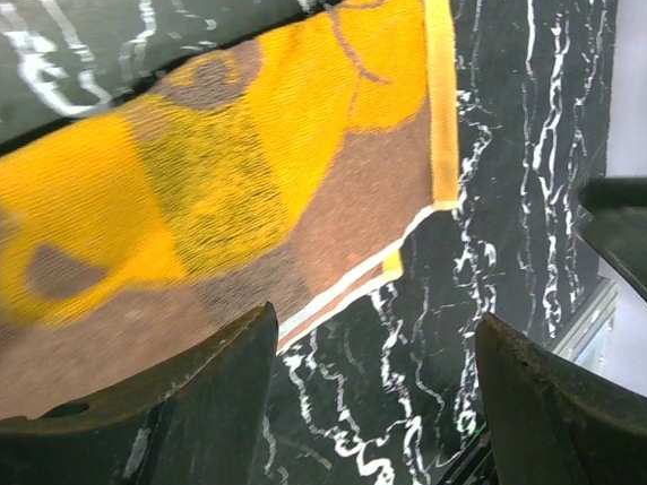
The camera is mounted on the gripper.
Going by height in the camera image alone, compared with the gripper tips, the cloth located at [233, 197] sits higher.
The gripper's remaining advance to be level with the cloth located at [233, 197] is 57 mm.
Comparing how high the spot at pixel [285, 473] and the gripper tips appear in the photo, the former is lower.
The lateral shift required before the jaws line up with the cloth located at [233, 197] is 55 mm left.
